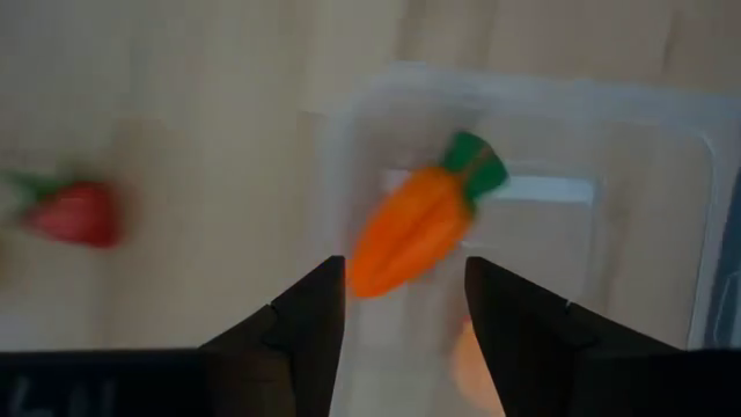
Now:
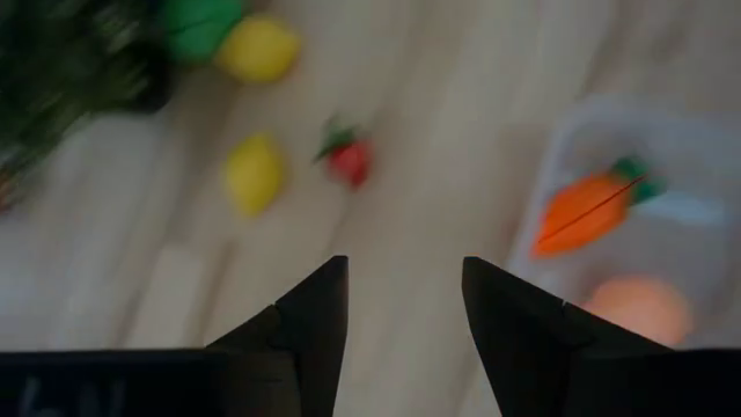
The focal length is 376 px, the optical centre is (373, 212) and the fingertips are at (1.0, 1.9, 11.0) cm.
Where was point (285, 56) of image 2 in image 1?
out of view
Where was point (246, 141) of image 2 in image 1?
out of view
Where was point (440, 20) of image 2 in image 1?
out of view
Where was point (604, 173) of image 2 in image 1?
[437, 161]
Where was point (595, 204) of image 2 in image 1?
[434, 204]
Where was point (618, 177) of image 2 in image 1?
[458, 165]
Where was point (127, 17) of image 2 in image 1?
out of view
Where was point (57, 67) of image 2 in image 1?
out of view
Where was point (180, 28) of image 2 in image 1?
out of view
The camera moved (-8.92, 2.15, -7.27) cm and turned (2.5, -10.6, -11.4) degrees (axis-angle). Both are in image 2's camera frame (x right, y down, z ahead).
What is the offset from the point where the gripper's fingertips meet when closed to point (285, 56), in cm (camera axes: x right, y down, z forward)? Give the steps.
In image 1: out of view, so can't triangulate
Estimated depth ≈ 27.7 cm
Right of the camera = (x − centre x) × depth ÷ focal length = (285 − 373) × 27.7 ÷ 376 = -6.5 cm
Down from the camera = (y − centre y) × depth ÷ focal length = (56 − 212) × 27.7 ÷ 376 = -11.5 cm
From the fingertips = (right, down, depth) − fingertips = (-6.5, -11.5, 27.7) − (1.0, 1.9, 11.0) = (-7.5, -13.4, 16.7) cm
If I closed now, would that point be between the fingertips? no
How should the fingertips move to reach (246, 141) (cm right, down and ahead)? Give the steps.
In image 1: out of view, so can't triangulate
Estimated depth ≈ 27.6 cm
Right of the camera = (x − centre x) × depth ÷ focal length = (246 − 373) × 27.6 ÷ 376 = -9.3 cm
Down from the camera = (y − centre y) × depth ÷ focal length = (141 − 212) × 27.6 ÷ 376 = -5.2 cm
From the fingertips = (right, down, depth) − fingertips = (-9.3, -5.2, 27.6) − (1.0, 1.9, 11.0) = (-10.3, -7.1, 16.6) cm
If I closed now, would that point be between the fingertips? no
